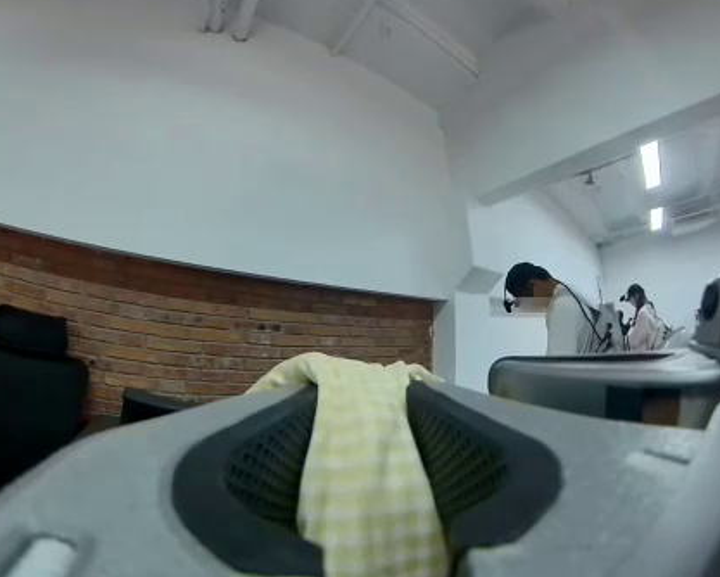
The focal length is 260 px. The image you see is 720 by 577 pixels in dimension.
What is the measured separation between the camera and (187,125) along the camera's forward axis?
0.954 m

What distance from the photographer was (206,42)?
0.977m

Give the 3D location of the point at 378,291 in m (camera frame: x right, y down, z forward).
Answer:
(0.105, 0.016, 1.447)

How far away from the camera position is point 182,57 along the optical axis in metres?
0.912

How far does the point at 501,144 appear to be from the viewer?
1.505 meters

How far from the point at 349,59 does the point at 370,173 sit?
3.298ft

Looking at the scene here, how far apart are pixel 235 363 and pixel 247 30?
1854mm

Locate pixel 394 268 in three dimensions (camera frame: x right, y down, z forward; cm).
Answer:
(20.3, -11.6, 151.8)

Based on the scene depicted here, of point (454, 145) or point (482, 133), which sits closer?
point (482, 133)

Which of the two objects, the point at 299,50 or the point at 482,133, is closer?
the point at 299,50

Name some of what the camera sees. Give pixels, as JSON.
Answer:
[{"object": "garment", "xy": [370, 513]}]

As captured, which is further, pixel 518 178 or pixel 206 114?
pixel 518 178

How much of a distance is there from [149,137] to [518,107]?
7.117 ft

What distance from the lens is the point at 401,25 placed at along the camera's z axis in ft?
4.031

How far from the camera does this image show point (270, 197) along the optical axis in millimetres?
1159

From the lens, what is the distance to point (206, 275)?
1.103 meters

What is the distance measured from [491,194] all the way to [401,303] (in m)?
1.003

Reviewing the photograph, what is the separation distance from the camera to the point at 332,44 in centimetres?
138.9
